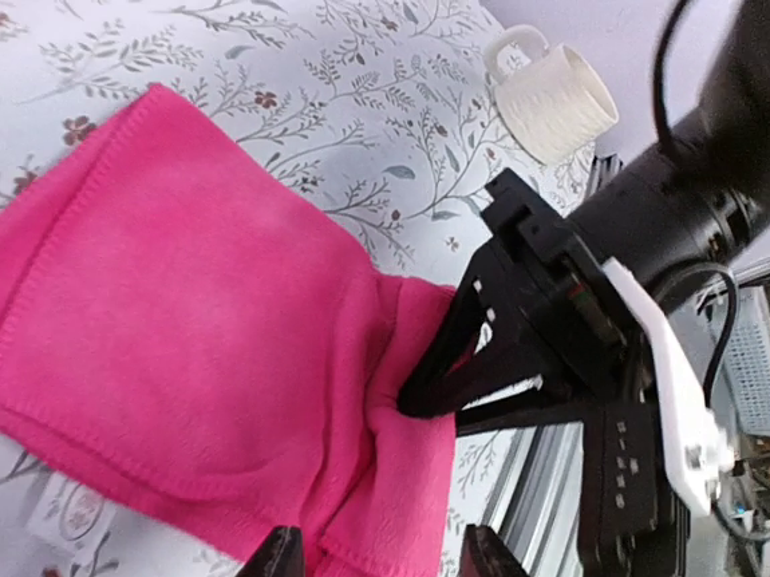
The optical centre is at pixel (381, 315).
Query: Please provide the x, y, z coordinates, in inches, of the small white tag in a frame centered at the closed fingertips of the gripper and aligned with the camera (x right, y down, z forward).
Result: (-4.2, 0.7, 1.1)
